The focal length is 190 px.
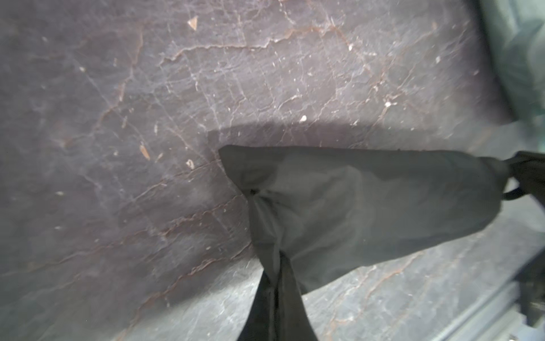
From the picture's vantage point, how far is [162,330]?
10.3 cm

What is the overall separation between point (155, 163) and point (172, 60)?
49mm

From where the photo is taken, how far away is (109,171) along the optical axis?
0.091 meters

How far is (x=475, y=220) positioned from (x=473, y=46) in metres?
0.150

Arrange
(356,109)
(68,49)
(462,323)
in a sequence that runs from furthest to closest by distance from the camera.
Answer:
(462,323), (356,109), (68,49)

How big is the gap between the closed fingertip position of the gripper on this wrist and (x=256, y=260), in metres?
0.026

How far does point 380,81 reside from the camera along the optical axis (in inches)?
5.47

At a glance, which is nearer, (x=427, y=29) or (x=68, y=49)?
(x=68, y=49)

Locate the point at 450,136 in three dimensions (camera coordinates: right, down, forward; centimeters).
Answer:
(15.5, -2.4, 16.8)

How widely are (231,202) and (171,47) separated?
0.081 meters

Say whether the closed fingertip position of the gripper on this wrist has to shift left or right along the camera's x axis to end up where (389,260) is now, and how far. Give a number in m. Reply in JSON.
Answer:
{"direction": "right", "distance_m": 0.093}

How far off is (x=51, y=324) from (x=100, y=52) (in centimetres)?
11.9

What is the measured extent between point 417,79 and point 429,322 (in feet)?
0.676

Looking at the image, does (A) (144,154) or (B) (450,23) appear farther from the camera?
(B) (450,23)

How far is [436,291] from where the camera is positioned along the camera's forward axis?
0.586 feet

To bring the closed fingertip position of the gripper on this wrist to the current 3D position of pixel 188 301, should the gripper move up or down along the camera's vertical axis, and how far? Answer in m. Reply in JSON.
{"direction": "down", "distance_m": 0.021}

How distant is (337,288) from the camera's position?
0.140 metres

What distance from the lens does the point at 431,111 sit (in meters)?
0.159

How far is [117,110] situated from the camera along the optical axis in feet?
0.295

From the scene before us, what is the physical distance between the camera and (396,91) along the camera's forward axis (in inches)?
5.70

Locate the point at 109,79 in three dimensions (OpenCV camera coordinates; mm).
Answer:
(-77, -38, 88)

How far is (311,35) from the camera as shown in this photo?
0.391 ft

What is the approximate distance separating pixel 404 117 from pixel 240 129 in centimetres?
12.8

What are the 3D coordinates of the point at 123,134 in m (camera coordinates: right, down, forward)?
(-0.073, -0.014, 0.092)

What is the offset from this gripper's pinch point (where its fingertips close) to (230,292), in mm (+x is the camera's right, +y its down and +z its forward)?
(-27, 21, 19)

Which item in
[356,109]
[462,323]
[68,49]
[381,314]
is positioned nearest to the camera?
[68,49]

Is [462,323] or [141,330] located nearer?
[141,330]
